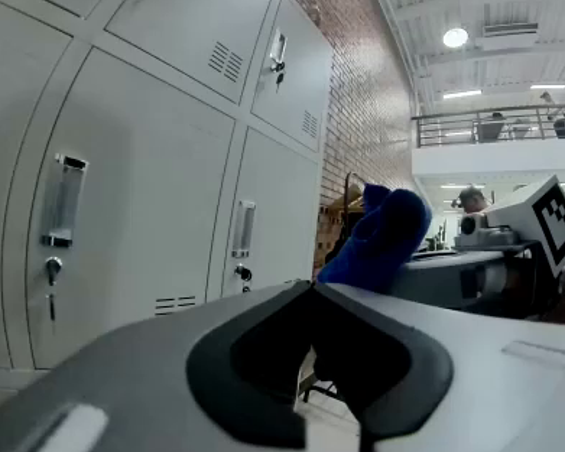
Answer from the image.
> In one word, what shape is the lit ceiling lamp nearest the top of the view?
Round
> How far does the cloth seen at [376, 240] lie from the point of view of this shot? Tell me briefly.
0.114 m or so.
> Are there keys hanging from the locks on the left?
Yes, there are.
> What's the 3D distance the doors seen at [123, 202] to the cloth seen at [376, 240]? Tell me briefly.
Approximately 0.301 m.
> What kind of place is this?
It is a large indoor space with a high ceiling, a brick wall and an upper level with a railing.
